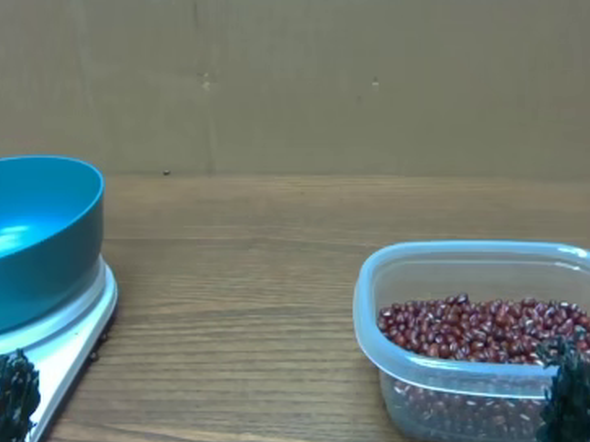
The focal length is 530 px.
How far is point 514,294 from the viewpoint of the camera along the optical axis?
0.348 metres

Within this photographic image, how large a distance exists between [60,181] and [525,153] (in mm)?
480

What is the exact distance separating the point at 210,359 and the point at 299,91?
13.03 inches

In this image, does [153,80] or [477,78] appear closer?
[477,78]

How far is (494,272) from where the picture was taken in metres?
0.344

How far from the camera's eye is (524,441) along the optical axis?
0.917 feet

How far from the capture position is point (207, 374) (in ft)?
1.159

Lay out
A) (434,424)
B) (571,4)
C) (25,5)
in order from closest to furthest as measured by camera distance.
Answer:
(434,424) → (571,4) → (25,5)

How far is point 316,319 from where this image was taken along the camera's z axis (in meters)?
0.399

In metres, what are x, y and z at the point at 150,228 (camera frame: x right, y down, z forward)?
(-0.145, 0.007, 0.532)

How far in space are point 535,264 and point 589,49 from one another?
12.45 inches

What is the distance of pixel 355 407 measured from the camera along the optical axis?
32.5 cm

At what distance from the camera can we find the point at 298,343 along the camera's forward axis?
0.376 metres

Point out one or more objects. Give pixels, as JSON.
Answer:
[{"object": "clear plastic tub", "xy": [514, 337]}]

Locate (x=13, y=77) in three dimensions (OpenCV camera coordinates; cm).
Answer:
(-33.4, -17.1, 61.6)

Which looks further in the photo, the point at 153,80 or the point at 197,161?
the point at 197,161

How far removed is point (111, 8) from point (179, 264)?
0.303 metres

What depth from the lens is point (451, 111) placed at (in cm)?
57.6
